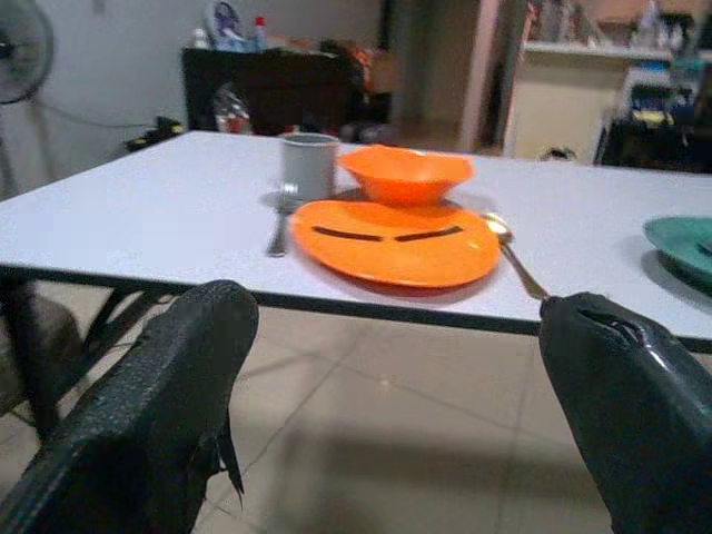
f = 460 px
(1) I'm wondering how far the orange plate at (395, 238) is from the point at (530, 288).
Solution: 14.9 cm
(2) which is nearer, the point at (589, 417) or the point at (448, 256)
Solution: the point at (589, 417)
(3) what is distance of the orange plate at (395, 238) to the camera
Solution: 49.3 cm
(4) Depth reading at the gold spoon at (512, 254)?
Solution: 48.4 cm
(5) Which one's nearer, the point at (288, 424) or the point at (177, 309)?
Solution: the point at (177, 309)
